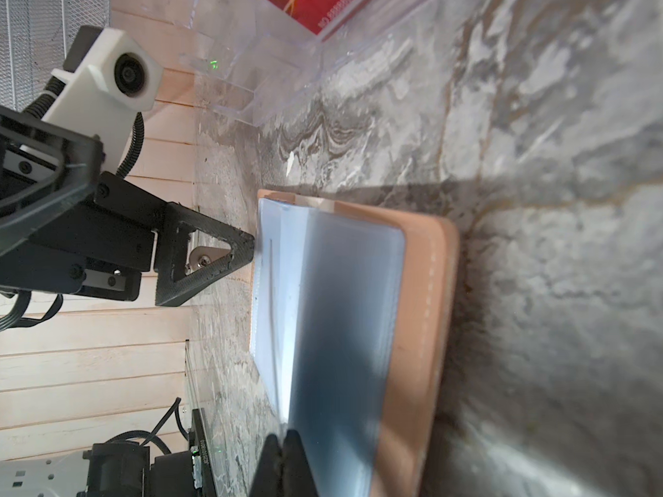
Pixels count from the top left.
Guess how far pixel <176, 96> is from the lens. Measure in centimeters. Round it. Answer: That's 60 centimeters.
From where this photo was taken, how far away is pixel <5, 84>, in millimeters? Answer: That's 420 millimeters.
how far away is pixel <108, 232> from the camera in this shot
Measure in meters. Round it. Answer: Approximately 0.18 meters.
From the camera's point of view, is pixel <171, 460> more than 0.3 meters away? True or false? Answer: True
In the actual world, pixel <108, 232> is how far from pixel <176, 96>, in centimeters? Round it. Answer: Just about 53 centimeters.
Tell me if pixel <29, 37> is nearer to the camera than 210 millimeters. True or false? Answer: False
